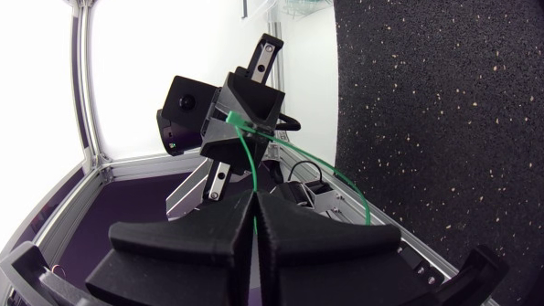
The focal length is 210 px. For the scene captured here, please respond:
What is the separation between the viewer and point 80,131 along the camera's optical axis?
1.665ft

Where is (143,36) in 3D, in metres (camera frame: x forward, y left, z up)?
(0.553, 0.458, 0.413)

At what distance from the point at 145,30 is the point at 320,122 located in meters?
0.684

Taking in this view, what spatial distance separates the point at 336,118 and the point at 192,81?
401 millimetres

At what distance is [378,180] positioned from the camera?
1.226 ft

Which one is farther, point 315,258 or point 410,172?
point 410,172

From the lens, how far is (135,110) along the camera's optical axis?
635 millimetres

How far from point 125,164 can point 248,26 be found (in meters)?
0.709

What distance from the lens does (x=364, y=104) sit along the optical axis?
1.241ft

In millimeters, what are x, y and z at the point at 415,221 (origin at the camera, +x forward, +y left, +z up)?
(285, -251, -123)

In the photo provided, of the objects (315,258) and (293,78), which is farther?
(293,78)

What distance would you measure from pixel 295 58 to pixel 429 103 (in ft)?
1.595

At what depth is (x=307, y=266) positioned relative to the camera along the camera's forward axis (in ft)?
0.132

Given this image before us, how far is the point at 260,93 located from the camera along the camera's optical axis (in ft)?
0.517

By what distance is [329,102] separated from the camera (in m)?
0.514

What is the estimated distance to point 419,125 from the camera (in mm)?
265

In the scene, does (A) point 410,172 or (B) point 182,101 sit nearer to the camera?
(B) point 182,101

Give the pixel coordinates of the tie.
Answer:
[235, 119]
